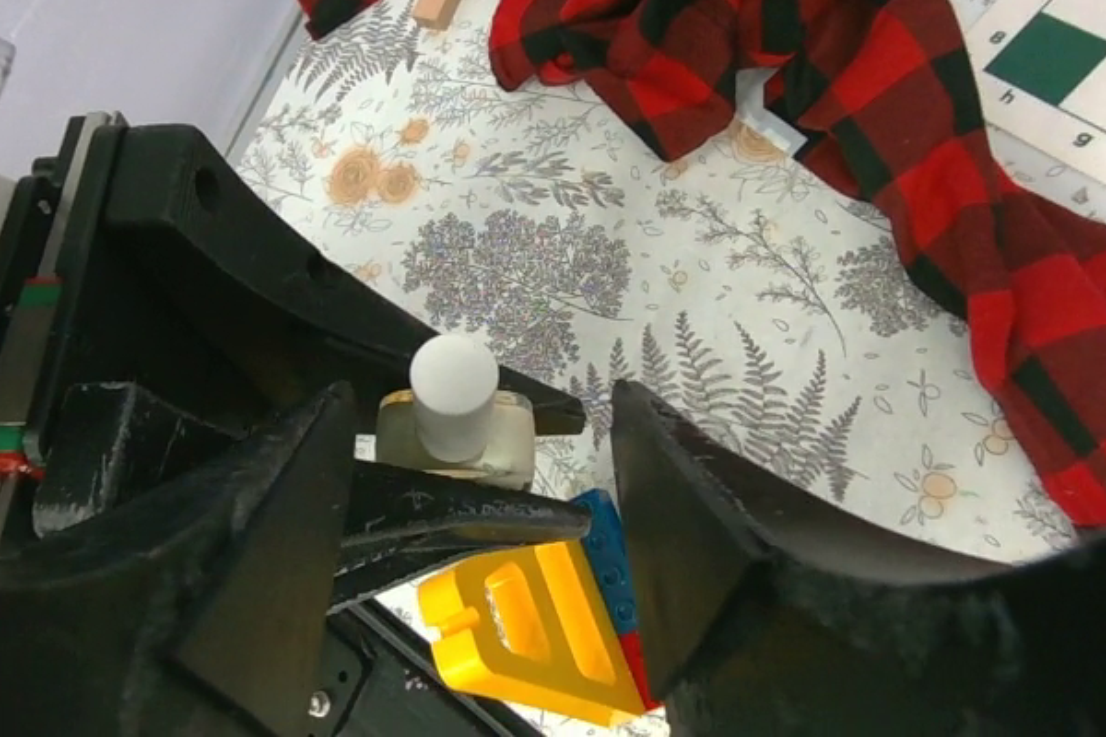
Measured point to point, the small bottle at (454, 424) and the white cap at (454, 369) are 0.5 in apart.
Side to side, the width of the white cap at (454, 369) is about 0.6 in.
